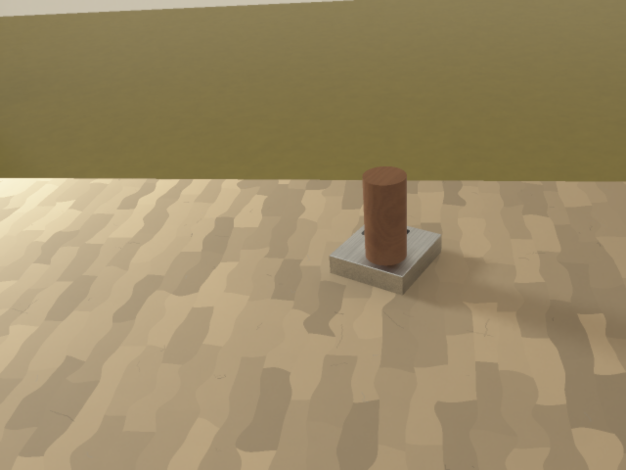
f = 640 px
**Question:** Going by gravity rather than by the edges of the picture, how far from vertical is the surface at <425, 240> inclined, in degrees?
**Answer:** 90

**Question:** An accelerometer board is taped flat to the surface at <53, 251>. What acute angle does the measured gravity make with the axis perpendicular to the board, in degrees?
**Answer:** 0

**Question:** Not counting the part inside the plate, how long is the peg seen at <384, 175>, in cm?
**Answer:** 7

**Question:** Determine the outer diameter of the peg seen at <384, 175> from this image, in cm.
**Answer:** 3

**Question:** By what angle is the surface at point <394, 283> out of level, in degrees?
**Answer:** 90

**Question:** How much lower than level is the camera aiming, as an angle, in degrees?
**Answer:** 30

